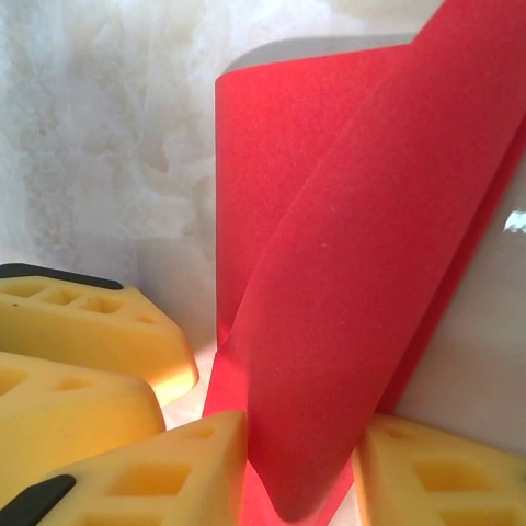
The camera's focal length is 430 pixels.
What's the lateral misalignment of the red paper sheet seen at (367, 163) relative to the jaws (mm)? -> 10 right
